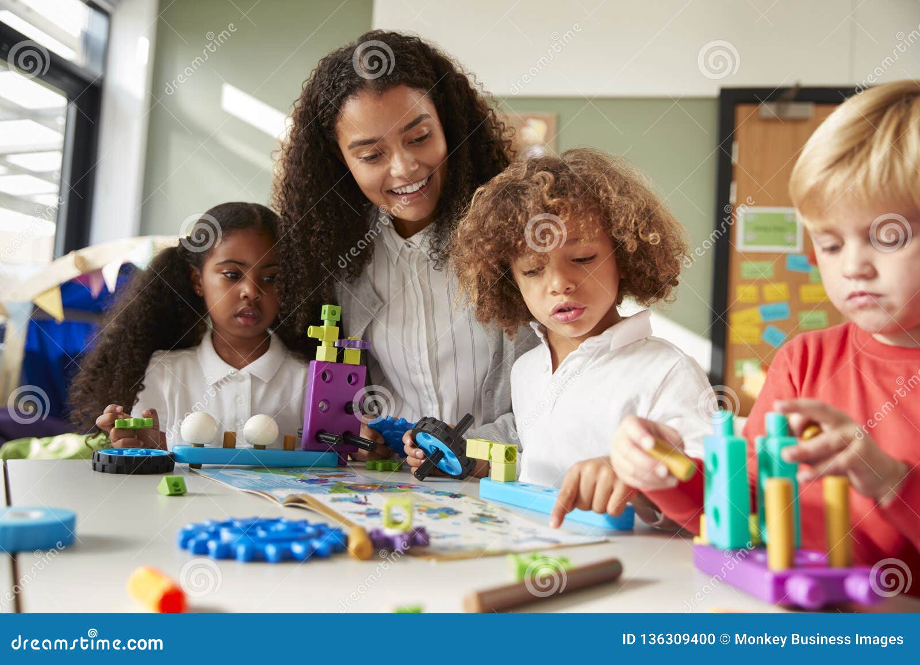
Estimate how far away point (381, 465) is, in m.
1.252
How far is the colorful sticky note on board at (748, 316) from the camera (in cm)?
305.7
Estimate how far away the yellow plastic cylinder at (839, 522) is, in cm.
55.0
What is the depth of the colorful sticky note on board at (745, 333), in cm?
304.7
